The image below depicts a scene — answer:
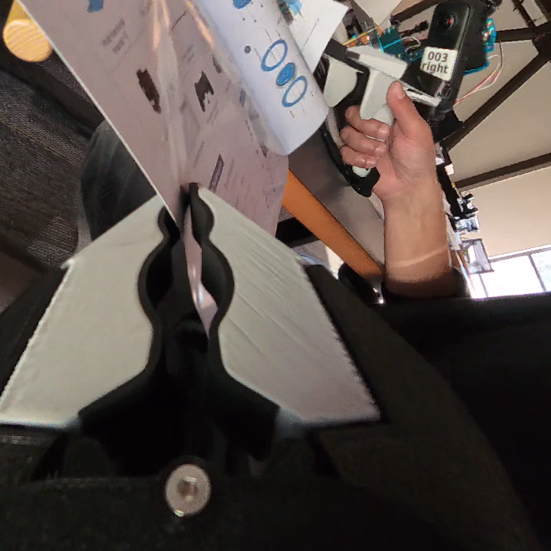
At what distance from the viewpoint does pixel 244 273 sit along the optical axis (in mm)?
94

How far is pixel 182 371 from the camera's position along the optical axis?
300 millimetres

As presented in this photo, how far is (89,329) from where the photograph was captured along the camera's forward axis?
75mm

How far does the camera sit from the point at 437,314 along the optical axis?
391mm

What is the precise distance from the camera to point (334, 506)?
5.6 centimetres

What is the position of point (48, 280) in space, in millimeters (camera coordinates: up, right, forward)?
(-1, -51, 82)

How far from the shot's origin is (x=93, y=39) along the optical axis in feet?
0.293

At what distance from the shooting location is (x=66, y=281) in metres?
0.084

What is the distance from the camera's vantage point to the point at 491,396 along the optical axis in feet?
0.976

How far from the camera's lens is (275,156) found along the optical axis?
0.879 ft
